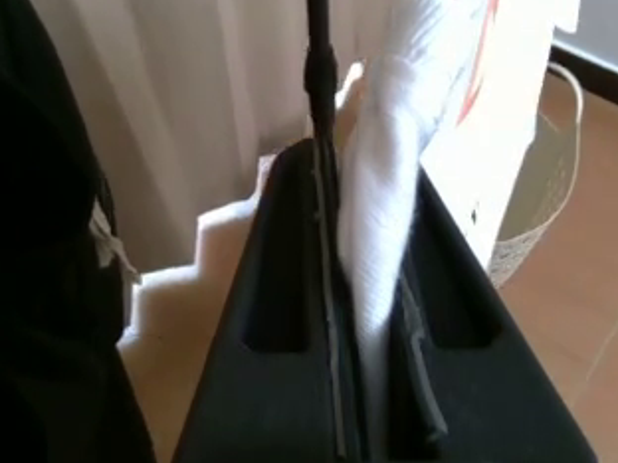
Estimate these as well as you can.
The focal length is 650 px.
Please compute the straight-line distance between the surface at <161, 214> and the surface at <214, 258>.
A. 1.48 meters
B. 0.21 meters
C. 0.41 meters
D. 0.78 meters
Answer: B
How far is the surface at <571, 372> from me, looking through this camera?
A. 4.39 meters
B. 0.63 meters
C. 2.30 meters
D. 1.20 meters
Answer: D
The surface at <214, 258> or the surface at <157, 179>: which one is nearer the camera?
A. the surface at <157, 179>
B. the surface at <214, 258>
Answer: A
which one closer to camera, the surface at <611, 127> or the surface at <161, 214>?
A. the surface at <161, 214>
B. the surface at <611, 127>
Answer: A
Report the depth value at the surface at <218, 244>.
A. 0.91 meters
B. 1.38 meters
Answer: B
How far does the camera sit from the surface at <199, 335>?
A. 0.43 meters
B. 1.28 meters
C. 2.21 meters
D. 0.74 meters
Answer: B
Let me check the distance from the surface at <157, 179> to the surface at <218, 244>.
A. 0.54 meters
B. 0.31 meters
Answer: B
